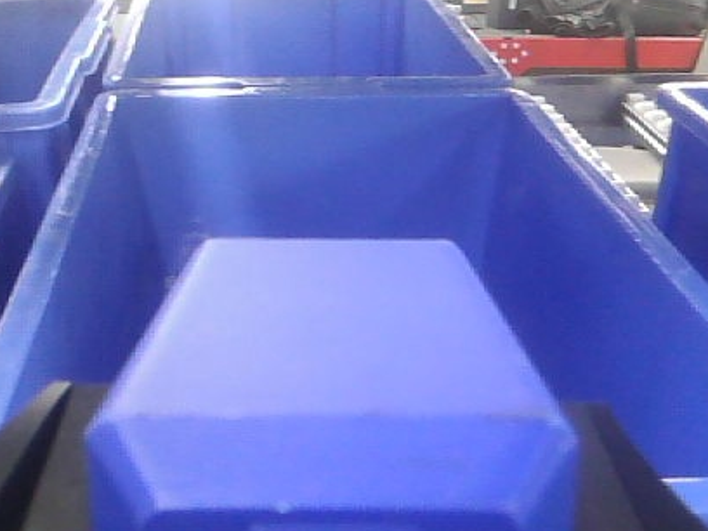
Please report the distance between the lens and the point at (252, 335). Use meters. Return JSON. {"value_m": 0.092}
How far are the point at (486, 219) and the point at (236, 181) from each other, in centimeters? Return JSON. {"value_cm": 21.8}
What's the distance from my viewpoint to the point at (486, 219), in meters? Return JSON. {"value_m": 0.750}
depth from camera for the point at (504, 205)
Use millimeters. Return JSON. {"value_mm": 712}
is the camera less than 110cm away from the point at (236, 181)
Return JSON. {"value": true}
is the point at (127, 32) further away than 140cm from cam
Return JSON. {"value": false}
